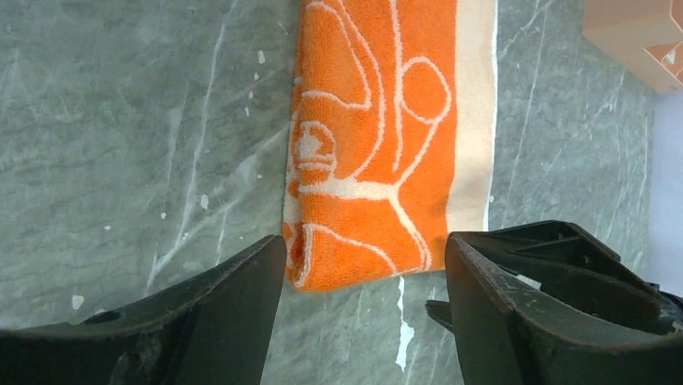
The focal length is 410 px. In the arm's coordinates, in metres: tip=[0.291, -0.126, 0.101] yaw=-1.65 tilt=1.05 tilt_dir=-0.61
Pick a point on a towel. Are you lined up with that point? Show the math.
Towel: pixel (394, 124)
Where the gripper would land, going straight down: (253, 220)
Gap right in the picture ≈ 0.082 m
Gap up in the picture ≈ 0.058 m
Picture right, in the arm's axes = (cos(yaw), sin(yaw)) = (cos(-1.65), sin(-1.65)) = (-0.079, -0.997)
Picture up, in the arm's axes = (-sin(yaw), cos(yaw)) = (0.997, -0.079)
Move = gap right * picture right + gap up * picture up = 0.082 * (-0.079, -0.997) + 0.058 * (0.997, -0.079) = (0.051, -0.086) m
Target = tip + move = (0.291, -0.126) + (0.051, -0.086) = (0.342, -0.212) m
Length of the move = sqrt(0.051^2 + (-0.086)^2) = 0.100 m
Lined up (within 0.02 m)? 0.100 >= 0.02, so no
